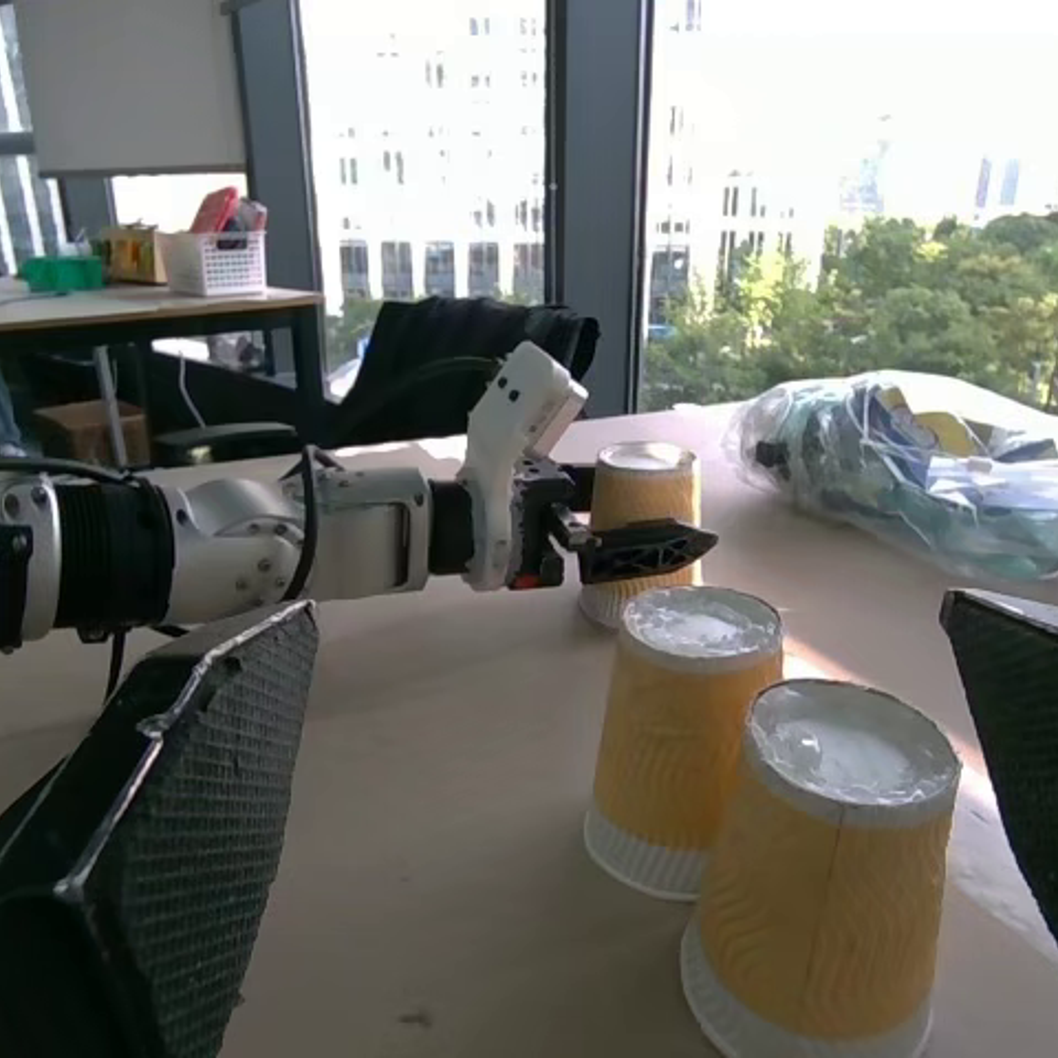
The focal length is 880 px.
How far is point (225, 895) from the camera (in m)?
0.074
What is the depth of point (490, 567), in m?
0.398
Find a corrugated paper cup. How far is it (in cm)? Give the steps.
Position in the image: (812, 935)
Edge pixels: (711, 861), (941, 887)
Span in the image = √((941 - 711)² + (887 - 861)²) = 231 px
Physical span ≈ 5.7 cm
Distance = focal length × physical span / span in the image = 880 × 5.7 / 231 = 21.7 cm
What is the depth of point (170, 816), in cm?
6.6
